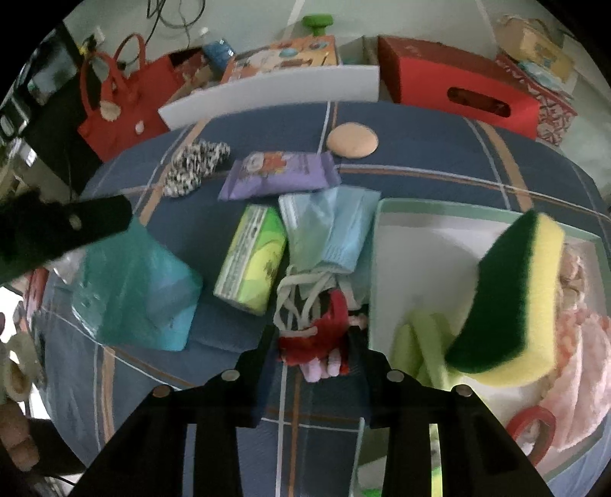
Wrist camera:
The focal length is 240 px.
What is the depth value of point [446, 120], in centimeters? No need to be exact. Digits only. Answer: 22
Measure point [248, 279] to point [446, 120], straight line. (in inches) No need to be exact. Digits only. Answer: 12
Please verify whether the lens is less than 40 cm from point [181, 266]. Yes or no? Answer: yes
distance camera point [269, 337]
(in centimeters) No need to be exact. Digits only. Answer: 10
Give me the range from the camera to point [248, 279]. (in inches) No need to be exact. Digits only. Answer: 5
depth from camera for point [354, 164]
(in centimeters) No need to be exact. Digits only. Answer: 20
